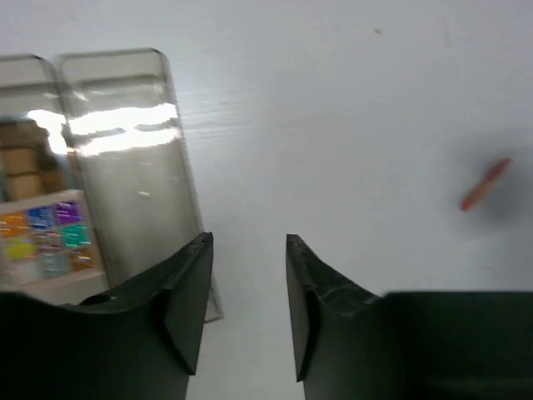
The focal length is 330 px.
Tool tip moves 0.035 m along its heading. Still short of the multicolour palette afterwards? Yes or no?
yes
How far left or right should I steer the arm to line up with the multicolour palette?
0.160 m to the left
